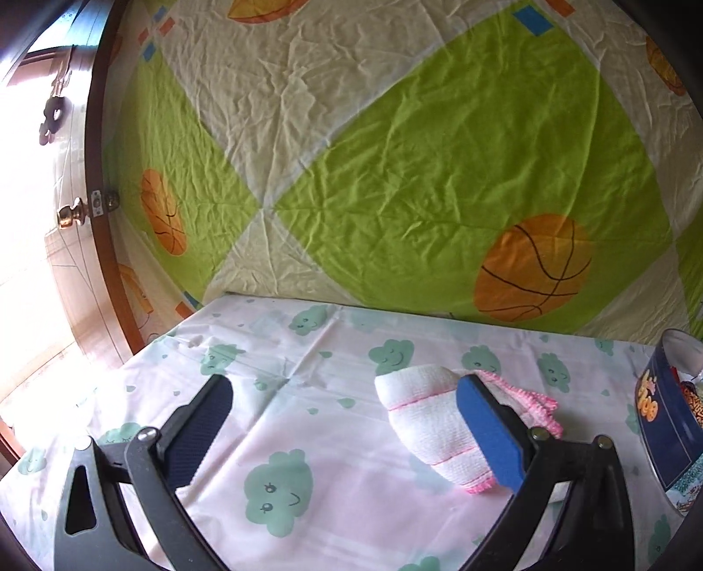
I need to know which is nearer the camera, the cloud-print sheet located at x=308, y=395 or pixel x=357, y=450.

Pixel x=357, y=450

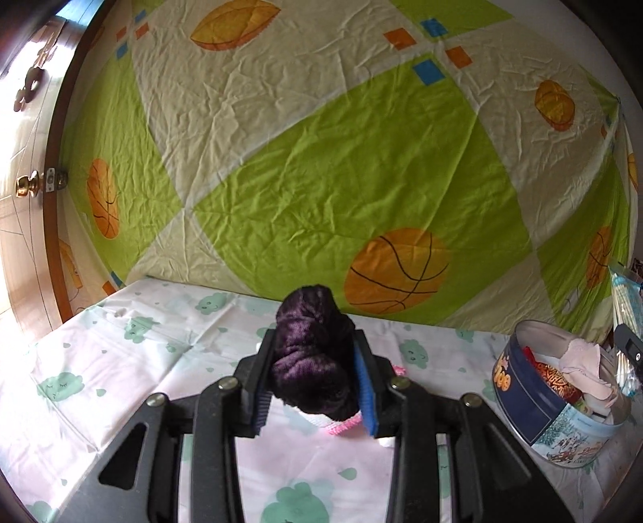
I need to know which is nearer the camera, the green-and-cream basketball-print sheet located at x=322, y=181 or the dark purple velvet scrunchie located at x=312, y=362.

The dark purple velvet scrunchie

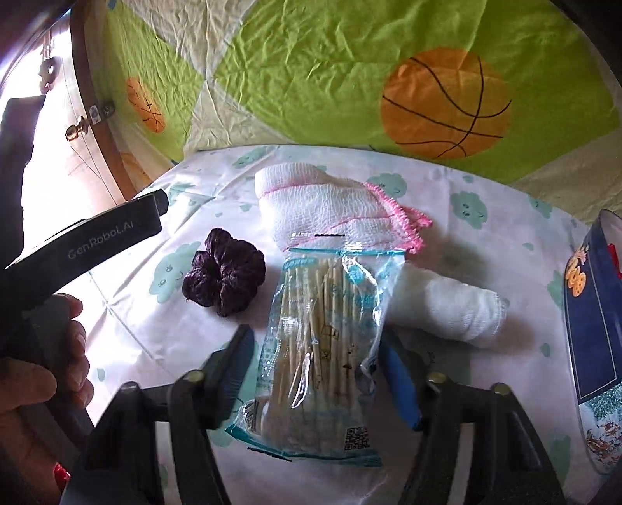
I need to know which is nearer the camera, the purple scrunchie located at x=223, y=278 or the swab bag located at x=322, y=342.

The swab bag

